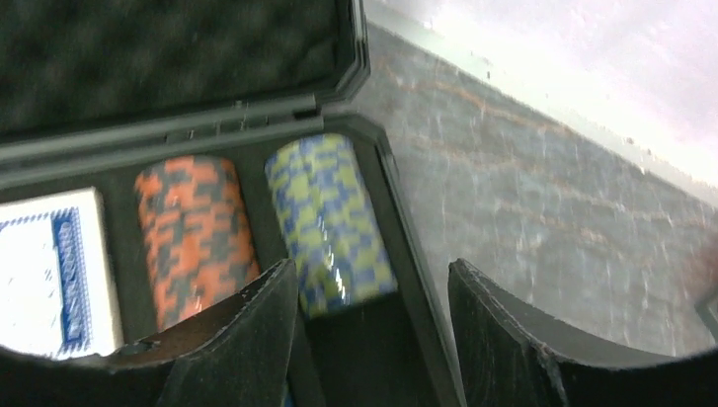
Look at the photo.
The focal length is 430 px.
Determine whether the spot at (x=296, y=195) is located at a distance greater than 11 centimeters from the camera.
Yes.
How much is the distance from the spot at (x=259, y=62) to the spot at (x=444, y=298)?
15.2 centimeters.
Estimate the distance that separates the spot at (x=223, y=115) and the spot at (x=614, y=181).
24.3 centimeters.
Where along the depth axis is the spot at (x=151, y=217), counting from the camera?
15.9 centimeters.
Estimate the true distance between the spot at (x=231, y=56) and the spot at (x=151, y=217).
8.1 centimeters.
